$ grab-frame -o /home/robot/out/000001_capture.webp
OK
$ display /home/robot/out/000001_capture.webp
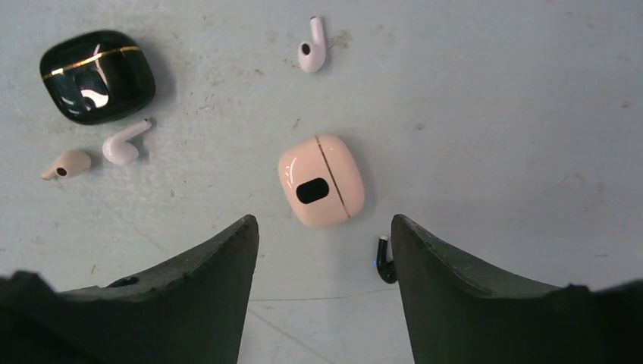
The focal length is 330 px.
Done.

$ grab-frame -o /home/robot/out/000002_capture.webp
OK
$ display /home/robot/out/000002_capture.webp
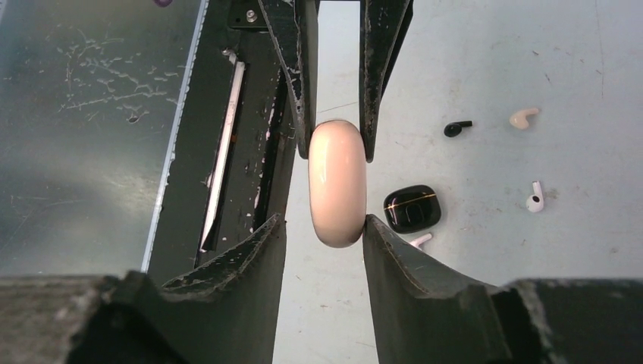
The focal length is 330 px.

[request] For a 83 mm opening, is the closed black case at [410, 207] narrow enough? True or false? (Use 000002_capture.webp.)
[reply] true
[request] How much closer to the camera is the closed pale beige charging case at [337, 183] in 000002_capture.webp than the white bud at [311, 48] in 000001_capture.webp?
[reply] 55 mm
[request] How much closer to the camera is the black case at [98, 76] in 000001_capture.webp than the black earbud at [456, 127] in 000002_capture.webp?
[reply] 169 mm
